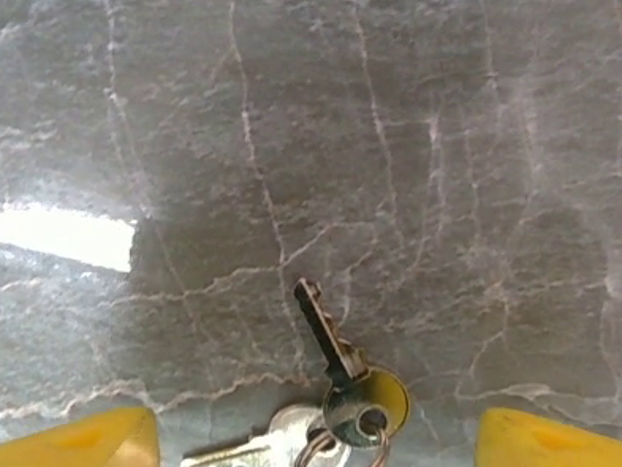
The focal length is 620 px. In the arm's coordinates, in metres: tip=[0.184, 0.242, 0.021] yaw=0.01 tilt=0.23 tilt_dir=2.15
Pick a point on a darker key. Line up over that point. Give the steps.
Darker key: pixel (315, 322)
Where the gripper would land: (322, 412)
Offset right in the picture ≈ -0.001 m
Offset up in the picture ≈ 0.015 m
Picture right, in the arm's axes = (cos(yaw), sin(yaw)) = (cos(0.01), sin(0.01)) = (1.000, 0.010)
Picture up, in the arm's axes = (-sin(yaw), cos(yaw)) = (-0.010, 1.000)
Move = offset right × picture right + offset up × picture up = -0.001 × (1.000, 0.010) + 0.015 × (-0.010, 1.000) = (-0.001, 0.015) m
Target = tip + move = (0.184, 0.242) + (-0.001, 0.015) = (0.183, 0.257) m
Distance to move = √((-0.001)² + 0.015²) = 0.015 m
Lined up before the move (within 0.02 m)? 0.015 < 0.02, so yes
